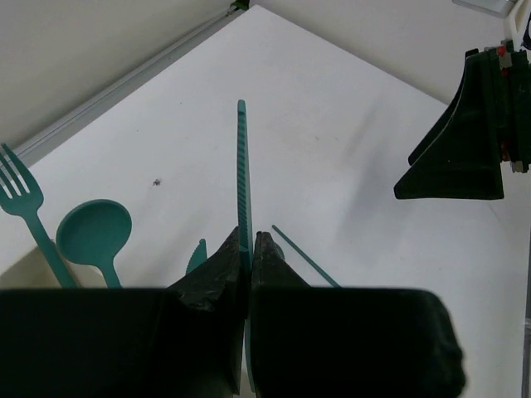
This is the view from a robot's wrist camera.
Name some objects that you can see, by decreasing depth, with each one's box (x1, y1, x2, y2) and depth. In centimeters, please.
- beige container: [0, 246, 106, 289], 21.5 cm
- teal plastic fork: [0, 143, 77, 288], 20.1 cm
- teal plastic spoon: [56, 200, 132, 288], 18.8 cm

